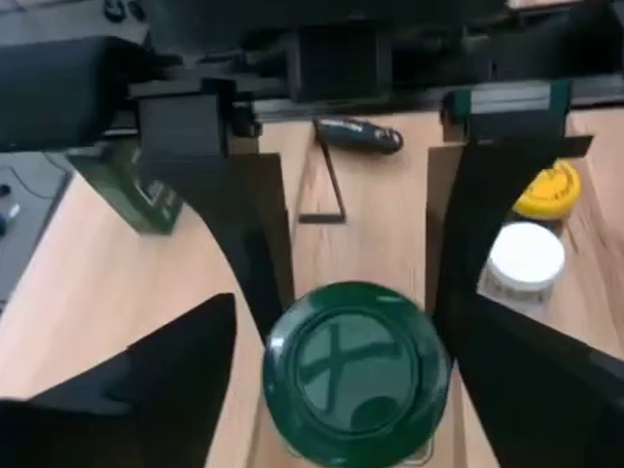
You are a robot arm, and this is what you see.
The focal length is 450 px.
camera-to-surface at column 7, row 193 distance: 183cm
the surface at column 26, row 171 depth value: 188cm
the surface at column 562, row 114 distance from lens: 11cm
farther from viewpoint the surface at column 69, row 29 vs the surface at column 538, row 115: the surface at column 69, row 29
